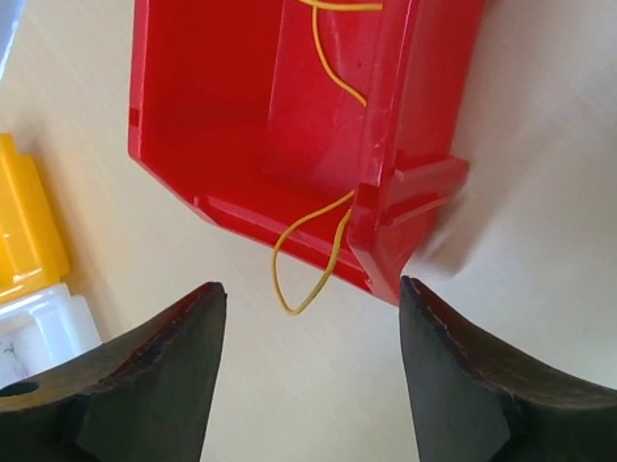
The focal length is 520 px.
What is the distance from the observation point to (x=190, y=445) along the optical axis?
0.369 feet

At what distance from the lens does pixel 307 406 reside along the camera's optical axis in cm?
29.8

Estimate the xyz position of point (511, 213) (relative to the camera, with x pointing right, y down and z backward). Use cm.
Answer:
(8.4, -0.7, -20.9)

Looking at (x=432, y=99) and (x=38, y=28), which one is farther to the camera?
(x=38, y=28)

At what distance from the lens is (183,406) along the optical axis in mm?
108

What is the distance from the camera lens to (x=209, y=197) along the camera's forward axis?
0.805 ft

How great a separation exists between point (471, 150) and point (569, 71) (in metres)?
0.047

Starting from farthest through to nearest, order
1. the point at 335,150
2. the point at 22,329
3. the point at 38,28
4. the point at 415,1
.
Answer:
1. the point at 22,329
2. the point at 38,28
3. the point at 335,150
4. the point at 415,1

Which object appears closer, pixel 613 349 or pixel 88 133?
pixel 613 349

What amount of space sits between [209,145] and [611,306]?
184 millimetres

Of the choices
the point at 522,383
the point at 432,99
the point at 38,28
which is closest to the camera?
the point at 522,383

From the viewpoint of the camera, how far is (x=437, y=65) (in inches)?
6.95

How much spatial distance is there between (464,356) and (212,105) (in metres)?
0.183

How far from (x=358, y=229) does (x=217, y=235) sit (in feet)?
0.555

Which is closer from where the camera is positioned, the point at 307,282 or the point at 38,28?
the point at 307,282

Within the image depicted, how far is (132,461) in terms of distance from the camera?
82mm

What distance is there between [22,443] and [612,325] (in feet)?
0.670

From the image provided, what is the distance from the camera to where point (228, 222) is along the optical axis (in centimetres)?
24.7

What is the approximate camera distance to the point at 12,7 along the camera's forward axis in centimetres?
39.8

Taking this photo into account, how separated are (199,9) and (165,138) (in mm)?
55

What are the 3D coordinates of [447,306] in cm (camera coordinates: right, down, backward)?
(3.2, 1.7, -11.9)

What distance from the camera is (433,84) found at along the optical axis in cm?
17.8

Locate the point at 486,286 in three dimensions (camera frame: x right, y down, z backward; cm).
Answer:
(7.8, 2.4, -22.2)
